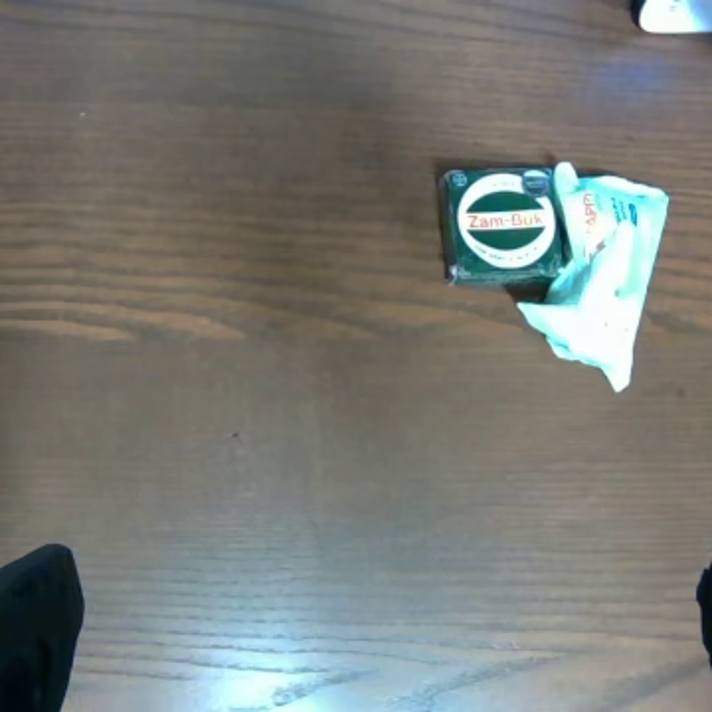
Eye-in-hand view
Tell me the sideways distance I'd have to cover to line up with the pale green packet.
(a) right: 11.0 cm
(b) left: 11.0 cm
a
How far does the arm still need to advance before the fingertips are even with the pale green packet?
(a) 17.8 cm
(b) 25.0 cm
b
